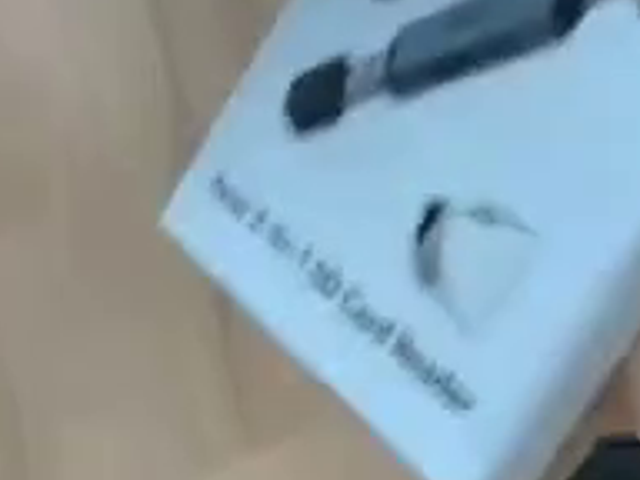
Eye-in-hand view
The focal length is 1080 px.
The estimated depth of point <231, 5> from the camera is 229 millimeters.
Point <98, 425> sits 229 millimeters from the camera.
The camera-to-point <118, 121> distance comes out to 244 millimeters.
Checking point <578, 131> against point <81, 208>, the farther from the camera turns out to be point <81, 208>.
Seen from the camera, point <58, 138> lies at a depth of 256 millimeters.
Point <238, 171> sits 199 millimeters from the camera.
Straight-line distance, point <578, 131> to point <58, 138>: 138 millimeters.
